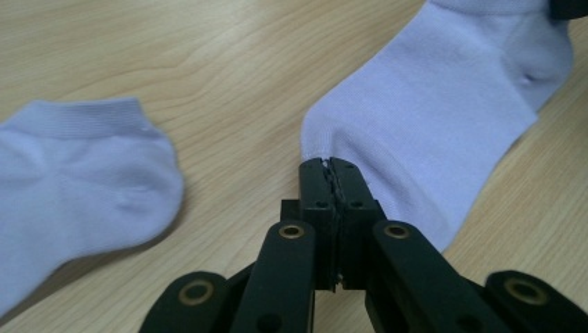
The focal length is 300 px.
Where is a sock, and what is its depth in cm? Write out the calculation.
Pixel: (423, 118)
Opposite edges: (382, 50), (512, 141)
Size in the image = √((512 − 382)² + (141 − 50)²) = 159 px
Physical size ≈ 8.6 cm
Distance from the camera = focal length × physical size ÷ size in the image = 300 × 8.6 ÷ 159 = 16.2 cm
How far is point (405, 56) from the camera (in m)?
0.165
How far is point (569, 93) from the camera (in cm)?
18.9
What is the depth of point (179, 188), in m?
0.126
